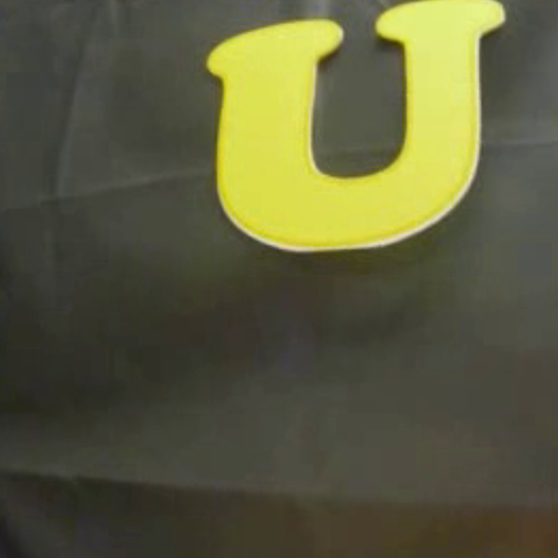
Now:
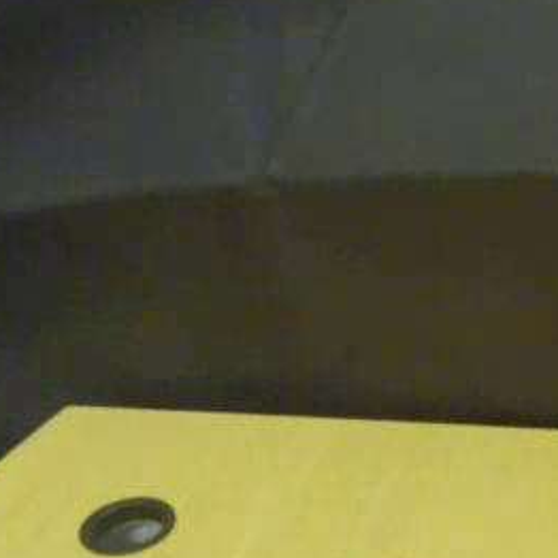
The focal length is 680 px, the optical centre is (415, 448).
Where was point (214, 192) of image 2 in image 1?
[278, 494]
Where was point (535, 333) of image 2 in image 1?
out of view
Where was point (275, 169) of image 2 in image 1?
[316, 485]
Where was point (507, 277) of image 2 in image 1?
[451, 556]
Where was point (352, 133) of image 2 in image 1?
[362, 467]
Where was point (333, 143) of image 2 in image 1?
[351, 473]
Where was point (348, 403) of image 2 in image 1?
out of view
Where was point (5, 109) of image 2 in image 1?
[136, 411]
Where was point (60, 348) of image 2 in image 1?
out of view
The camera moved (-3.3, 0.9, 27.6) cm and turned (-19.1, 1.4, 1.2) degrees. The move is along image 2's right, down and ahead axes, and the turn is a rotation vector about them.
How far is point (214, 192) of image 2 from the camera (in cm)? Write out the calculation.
In image 1: (278, 494)
Lens distortion: too large to triangulate
Depth by eye ≈ 37.3 cm
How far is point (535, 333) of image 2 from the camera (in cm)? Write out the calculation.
In image 1: out of view, so can't triangulate
Depth by eye ≈ 38.4 cm
